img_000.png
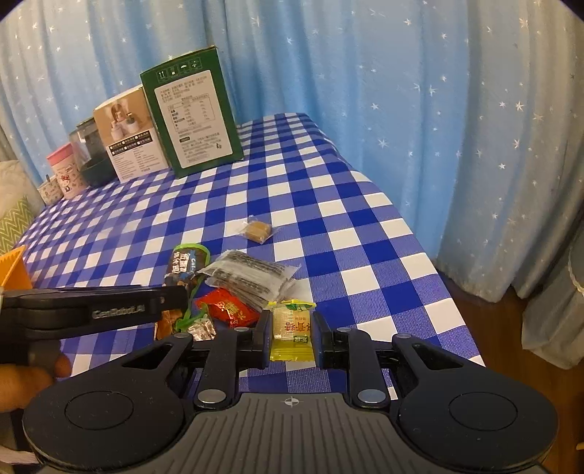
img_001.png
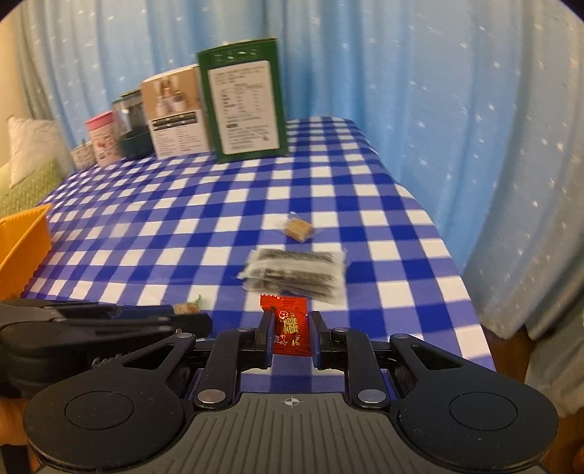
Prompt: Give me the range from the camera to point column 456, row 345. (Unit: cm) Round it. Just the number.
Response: 17

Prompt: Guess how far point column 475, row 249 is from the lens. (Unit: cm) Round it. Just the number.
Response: 85

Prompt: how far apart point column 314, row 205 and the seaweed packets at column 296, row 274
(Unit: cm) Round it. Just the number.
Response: 13

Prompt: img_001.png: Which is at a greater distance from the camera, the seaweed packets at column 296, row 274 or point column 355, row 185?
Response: point column 355, row 185

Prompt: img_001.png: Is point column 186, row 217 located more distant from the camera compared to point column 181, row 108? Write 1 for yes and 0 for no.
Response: 0

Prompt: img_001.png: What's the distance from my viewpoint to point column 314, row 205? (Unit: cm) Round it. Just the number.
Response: 33

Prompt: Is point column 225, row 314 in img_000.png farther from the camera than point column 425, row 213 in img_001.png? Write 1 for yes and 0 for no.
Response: 0

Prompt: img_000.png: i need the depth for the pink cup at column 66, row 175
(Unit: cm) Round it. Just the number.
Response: 52

